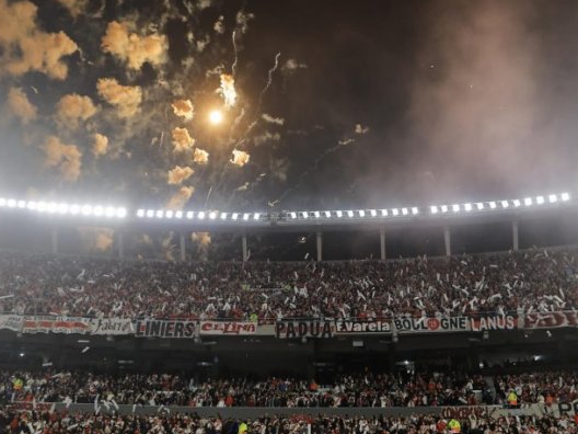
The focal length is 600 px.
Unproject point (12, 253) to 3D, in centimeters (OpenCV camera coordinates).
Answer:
(-2074, 279, 4617)

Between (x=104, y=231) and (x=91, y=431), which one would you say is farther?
(x=104, y=231)

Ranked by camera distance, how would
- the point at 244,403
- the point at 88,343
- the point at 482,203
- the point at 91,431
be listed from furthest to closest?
the point at 482,203 → the point at 88,343 → the point at 244,403 → the point at 91,431

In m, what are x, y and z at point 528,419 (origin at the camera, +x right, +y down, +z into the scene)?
(10.73, 9.07, 26.60)

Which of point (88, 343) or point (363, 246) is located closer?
point (88, 343)

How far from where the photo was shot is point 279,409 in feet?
103

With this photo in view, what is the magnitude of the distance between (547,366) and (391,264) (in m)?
13.3

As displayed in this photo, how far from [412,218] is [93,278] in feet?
78.7

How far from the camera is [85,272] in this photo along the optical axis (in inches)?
1746

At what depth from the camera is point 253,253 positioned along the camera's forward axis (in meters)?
54.0

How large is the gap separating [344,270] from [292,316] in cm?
932

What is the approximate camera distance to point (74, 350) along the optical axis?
39658 mm

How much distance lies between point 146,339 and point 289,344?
915cm

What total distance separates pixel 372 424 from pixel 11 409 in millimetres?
19057

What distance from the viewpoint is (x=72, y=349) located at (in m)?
39.6

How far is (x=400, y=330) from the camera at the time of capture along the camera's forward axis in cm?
3502

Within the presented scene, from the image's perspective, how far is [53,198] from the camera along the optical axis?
48.6 m

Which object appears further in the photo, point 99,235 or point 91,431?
point 99,235

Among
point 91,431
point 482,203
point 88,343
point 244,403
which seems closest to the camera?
point 91,431

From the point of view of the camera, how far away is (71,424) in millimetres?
26847

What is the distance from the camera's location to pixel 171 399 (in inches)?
1300

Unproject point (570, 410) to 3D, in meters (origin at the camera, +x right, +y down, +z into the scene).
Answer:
(13.25, 9.09, 27.81)

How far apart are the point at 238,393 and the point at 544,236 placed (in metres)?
28.2
